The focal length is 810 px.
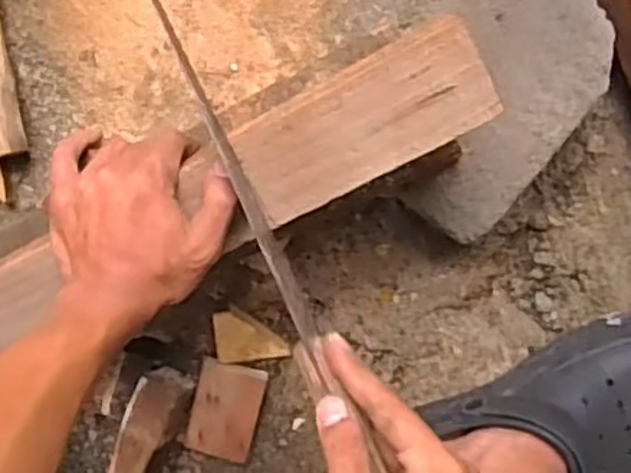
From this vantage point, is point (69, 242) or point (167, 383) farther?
point (167, 383)

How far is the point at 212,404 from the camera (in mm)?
695

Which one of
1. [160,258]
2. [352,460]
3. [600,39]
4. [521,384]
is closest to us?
[352,460]

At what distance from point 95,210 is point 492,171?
289 mm

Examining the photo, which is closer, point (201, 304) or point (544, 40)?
point (544, 40)

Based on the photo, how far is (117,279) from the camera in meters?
0.461

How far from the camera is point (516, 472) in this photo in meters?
0.588

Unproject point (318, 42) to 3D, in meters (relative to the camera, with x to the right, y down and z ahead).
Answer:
(0.001, -0.159, 0.659)

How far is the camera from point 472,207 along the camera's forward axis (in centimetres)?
60.4

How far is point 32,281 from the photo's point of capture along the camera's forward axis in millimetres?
517

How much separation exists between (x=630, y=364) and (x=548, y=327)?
93 mm

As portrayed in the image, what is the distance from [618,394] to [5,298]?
45.1 centimetres

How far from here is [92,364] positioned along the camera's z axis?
0.410 metres

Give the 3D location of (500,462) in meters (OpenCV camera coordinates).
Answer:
(0.127, 0.157, 0.595)

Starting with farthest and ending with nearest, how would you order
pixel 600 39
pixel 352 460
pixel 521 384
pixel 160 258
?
pixel 521 384 > pixel 600 39 > pixel 160 258 > pixel 352 460

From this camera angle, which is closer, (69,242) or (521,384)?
(69,242)

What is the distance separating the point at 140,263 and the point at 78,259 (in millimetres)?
43

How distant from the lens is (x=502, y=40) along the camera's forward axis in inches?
23.36

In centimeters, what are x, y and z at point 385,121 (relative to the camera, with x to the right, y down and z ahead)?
(3.8, -6.5, 46.1)

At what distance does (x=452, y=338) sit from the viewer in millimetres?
695

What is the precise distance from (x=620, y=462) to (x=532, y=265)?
0.165 meters

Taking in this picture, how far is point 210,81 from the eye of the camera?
0.665 metres

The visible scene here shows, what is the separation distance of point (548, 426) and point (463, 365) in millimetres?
98
